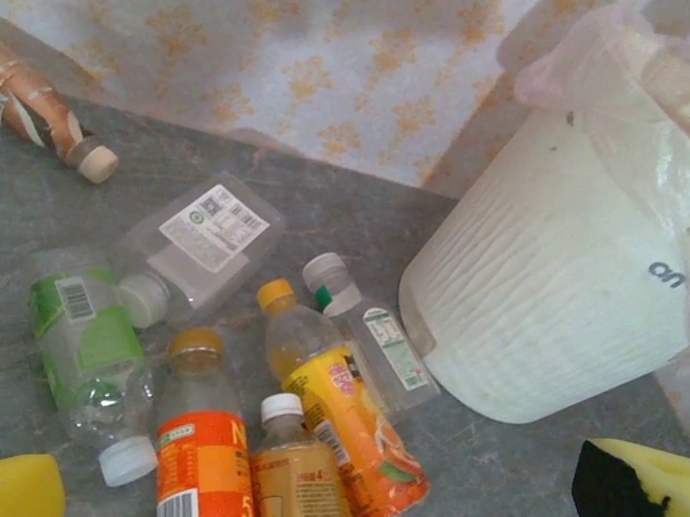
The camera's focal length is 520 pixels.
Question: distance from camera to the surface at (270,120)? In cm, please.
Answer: 60.4 cm

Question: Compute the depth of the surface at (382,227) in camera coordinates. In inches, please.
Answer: 25.1 in

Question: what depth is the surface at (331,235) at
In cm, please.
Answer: 58.3 cm

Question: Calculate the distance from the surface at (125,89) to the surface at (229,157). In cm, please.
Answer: 12.7 cm

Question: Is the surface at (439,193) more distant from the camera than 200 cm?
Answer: No

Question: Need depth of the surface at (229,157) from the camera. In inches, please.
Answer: 22.9 in

